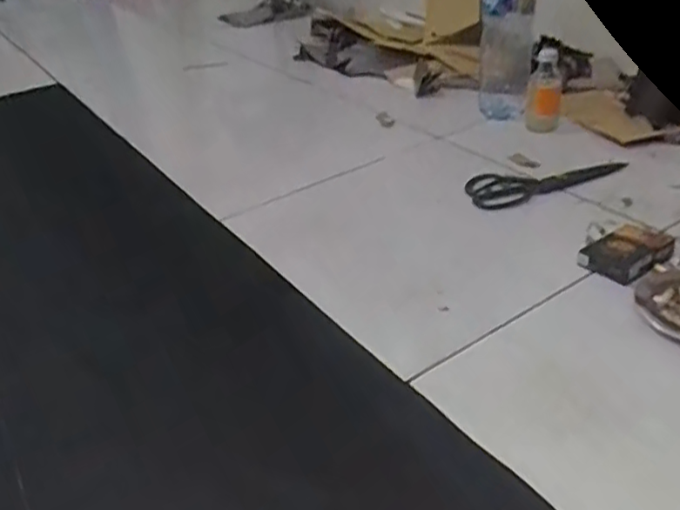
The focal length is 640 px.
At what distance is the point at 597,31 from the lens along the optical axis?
119.5cm

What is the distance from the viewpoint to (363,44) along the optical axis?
134.7cm

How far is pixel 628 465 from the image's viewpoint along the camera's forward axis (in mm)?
511

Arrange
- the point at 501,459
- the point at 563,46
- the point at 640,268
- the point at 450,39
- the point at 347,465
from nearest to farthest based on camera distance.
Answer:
the point at 501,459 < the point at 347,465 < the point at 640,268 < the point at 563,46 < the point at 450,39

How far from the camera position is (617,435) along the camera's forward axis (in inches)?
21.04

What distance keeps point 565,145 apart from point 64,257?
87.7 centimetres

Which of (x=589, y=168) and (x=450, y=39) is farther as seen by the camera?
(x=450, y=39)

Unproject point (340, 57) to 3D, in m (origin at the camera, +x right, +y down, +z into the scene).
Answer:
(0.002, -0.415, 1.347)

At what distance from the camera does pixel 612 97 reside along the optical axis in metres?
1.14

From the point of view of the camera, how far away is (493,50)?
1035mm

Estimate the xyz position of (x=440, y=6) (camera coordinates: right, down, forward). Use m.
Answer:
(0.216, -0.532, 1.376)

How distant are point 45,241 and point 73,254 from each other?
0.07 metres

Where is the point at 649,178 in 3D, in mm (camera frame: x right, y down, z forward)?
(420, -104, 875)

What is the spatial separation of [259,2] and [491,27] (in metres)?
0.92

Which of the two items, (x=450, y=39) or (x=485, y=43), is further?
(x=450, y=39)

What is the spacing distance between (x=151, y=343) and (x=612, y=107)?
0.87 meters

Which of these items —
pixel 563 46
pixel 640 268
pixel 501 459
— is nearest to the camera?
pixel 501 459

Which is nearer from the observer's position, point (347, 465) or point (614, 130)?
point (347, 465)

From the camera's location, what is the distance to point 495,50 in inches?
40.84

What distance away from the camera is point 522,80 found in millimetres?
1074

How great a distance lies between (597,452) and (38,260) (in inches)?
38.89

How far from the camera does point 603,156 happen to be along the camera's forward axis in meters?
0.93

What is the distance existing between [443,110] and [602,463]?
28.97 inches
